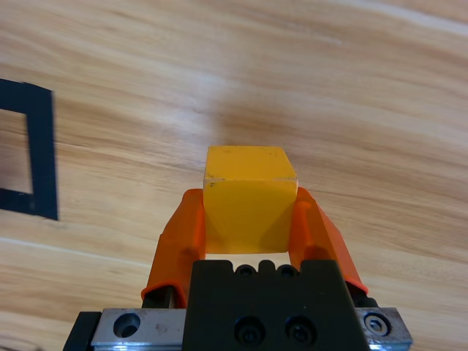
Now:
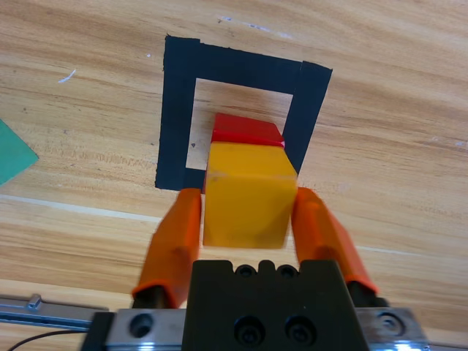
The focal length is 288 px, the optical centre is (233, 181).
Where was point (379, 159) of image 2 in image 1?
[131, 178]
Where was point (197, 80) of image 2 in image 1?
out of view
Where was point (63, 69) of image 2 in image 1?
out of view
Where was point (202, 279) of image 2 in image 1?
on the gripper
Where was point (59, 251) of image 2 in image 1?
out of view
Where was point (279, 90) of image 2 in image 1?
[9, 108]
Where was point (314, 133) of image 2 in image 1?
[57, 151]
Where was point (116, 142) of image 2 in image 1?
out of view
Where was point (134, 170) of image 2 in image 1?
out of view
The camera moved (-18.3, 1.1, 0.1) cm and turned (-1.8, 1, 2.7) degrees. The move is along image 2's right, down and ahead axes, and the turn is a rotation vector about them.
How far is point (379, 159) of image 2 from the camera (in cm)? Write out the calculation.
Same point in image 1: (131, 178)
Lens distortion: small
Without the rotation = (131, 178) rotated by (1.8, -1, -2.7) degrees = (125, 174)
Shift in x = 125 - 379 = -254 px
Pixels from centre = 125 - 233 = -108 px
Depth = (focal length × move right - pixels from centre × move ahead) / shift = (288 × (-18.3) - (-108) × 0.1) / (-254) = (-5270.4 - (-10.8)) / (-254) = -5259.6 / (-254) = 20.7 cm
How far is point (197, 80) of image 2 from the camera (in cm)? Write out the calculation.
Same point in image 1: out of view, so can't triangulate
Depth ≈ 17.8 cm
